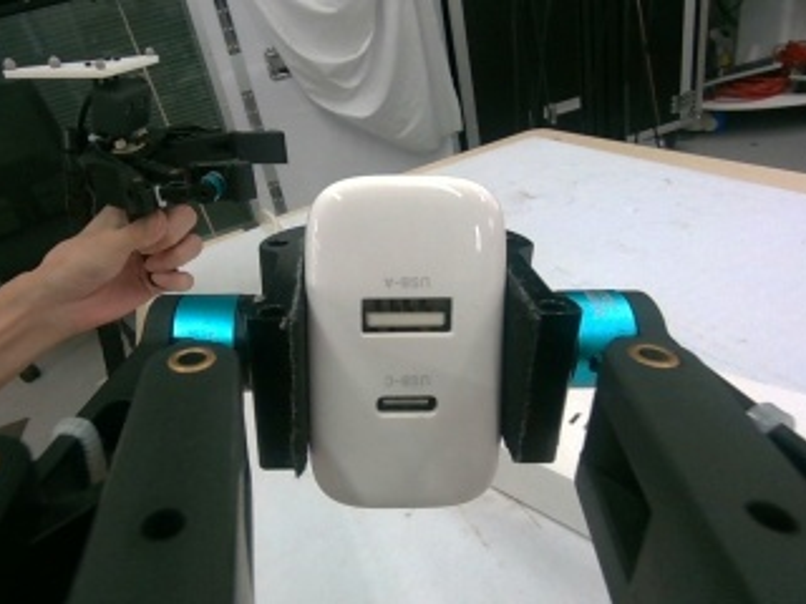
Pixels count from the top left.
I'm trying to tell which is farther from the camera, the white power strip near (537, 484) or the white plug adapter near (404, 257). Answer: the white power strip
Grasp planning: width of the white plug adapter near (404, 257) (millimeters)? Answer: 33 millimeters
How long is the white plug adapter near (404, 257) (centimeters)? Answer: 5.9 centimeters
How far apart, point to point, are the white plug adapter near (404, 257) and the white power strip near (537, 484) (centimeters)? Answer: 16.2 centimeters
